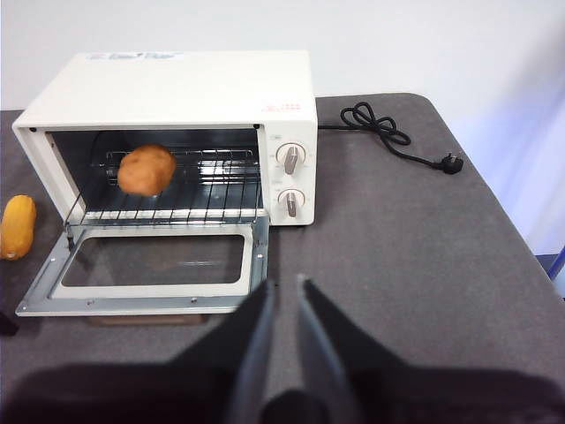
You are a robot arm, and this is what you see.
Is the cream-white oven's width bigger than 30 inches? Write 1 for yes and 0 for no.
0
